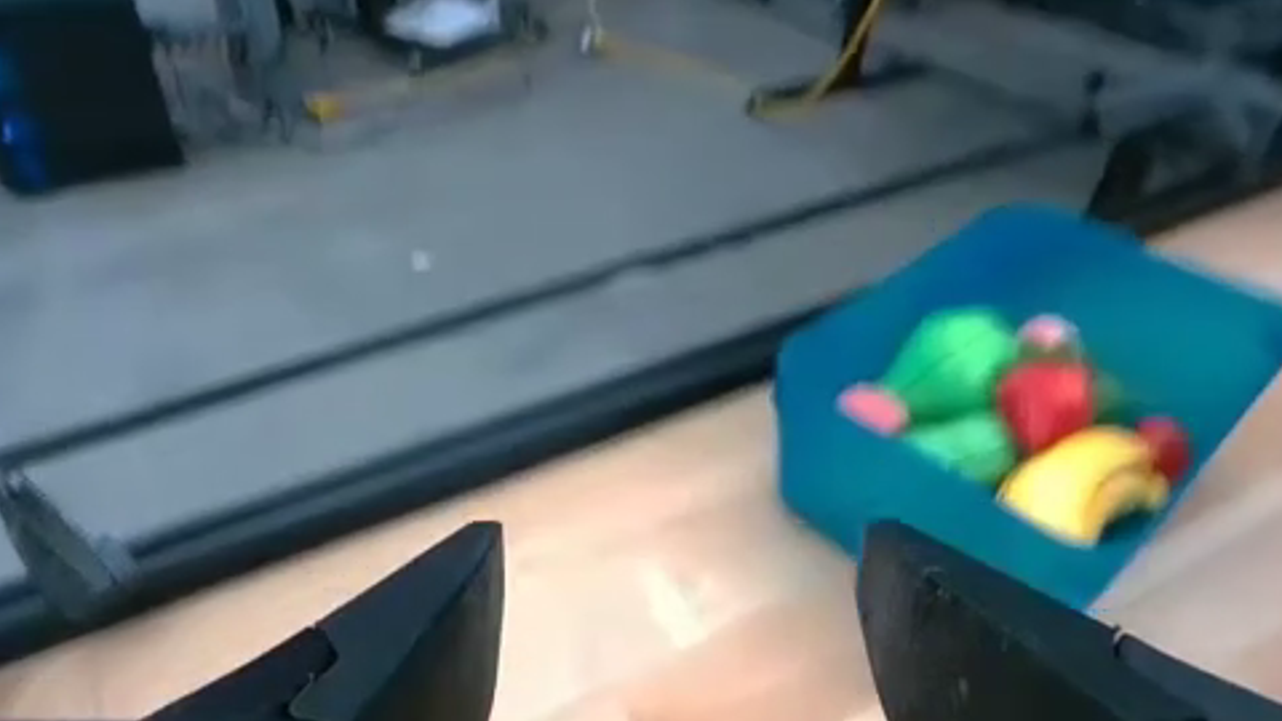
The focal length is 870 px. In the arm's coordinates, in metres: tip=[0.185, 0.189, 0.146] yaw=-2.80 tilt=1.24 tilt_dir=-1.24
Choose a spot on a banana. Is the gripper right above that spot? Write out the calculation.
Banana: at (1088, 482)
Where the gripper would land: below the picture
Error right in the picture: about 0.167 m
Error up in the picture: about 0.145 m
Picture right, in the arm's axes = (cos(yaw), sin(yaw)) = (cos(-2.80), sin(-2.80)) = (-0.942, -0.335)
Picture up, in the arm's axes = (-sin(yaw), cos(yaw)) = (0.335, -0.942)
Move = error right * picture right + error up * picture up = 0.167 * (-0.942, -0.335) + 0.145 * (0.335, -0.942) = (-0.109, -0.193) m
Target = tip + move = (0.185, 0.189) + (-0.109, -0.193) = (0.076, -0.004) m
Length of the move = sqrt((-0.109)^2 + (-0.193)^2) = 0.222 m
Lined up (within 0.02 m)? 0.222 >= 0.02, so no
